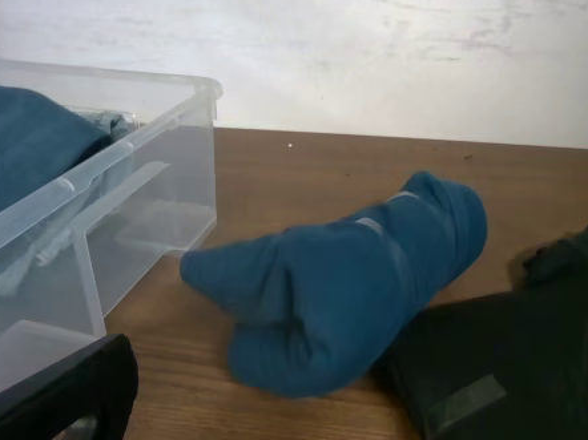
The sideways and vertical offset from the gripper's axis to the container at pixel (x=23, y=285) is 17 cm to the left and 7 cm down.
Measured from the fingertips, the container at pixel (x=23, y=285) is 21 cm away.
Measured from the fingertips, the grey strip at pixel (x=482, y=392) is 15 cm away.
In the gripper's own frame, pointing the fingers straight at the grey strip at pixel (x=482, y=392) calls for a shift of 7 cm to the right and 11 cm down.
